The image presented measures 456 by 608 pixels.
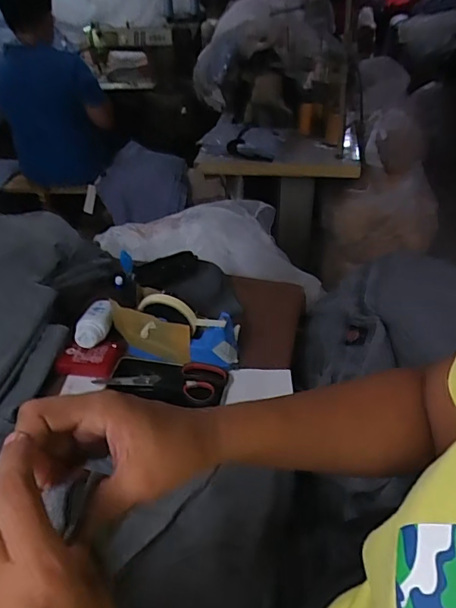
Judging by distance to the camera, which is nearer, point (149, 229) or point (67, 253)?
point (67, 253)

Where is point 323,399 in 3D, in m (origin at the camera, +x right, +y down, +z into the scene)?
(0.074, 0.074, 0.350)

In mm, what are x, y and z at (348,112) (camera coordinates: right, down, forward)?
(406, -647, 1535)

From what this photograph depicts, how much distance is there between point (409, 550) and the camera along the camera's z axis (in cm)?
20.5

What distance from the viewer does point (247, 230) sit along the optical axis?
40.72 inches

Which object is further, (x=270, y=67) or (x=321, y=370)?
(x=270, y=67)

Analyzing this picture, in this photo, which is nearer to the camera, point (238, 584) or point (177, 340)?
point (238, 584)

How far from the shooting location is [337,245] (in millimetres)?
1425

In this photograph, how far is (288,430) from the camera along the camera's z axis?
321 millimetres

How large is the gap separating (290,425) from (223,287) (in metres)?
0.46

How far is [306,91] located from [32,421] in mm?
1429

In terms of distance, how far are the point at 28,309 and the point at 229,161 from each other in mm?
949

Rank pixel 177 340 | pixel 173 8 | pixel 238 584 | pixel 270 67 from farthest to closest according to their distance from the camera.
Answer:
1. pixel 173 8
2. pixel 270 67
3. pixel 177 340
4. pixel 238 584

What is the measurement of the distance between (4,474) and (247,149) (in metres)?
1.36

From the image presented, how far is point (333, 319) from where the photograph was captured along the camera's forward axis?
77.2cm

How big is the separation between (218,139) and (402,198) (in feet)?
1.98

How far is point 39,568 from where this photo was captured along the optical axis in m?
0.18

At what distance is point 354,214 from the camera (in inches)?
53.77

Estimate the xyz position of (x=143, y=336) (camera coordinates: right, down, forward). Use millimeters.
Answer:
(-122, 46, 655)

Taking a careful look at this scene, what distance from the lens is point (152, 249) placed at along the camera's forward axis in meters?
0.96

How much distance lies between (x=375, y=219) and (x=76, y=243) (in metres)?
0.92

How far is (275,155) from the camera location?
1410mm

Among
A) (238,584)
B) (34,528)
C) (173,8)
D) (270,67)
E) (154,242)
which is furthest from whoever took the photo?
(173,8)
